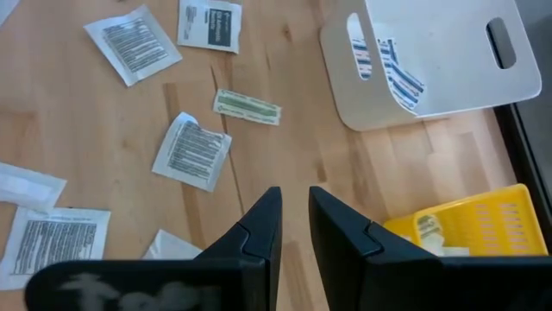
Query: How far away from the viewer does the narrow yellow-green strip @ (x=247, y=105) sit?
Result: 255mm
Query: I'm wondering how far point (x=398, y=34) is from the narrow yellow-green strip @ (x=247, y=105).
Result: 208mm
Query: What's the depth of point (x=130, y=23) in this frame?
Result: 234mm
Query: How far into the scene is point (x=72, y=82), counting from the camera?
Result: 212mm
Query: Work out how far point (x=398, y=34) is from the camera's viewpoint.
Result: 328mm
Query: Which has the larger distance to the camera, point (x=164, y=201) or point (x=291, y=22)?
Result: Point (x=291, y=22)
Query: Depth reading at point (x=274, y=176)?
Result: 252mm
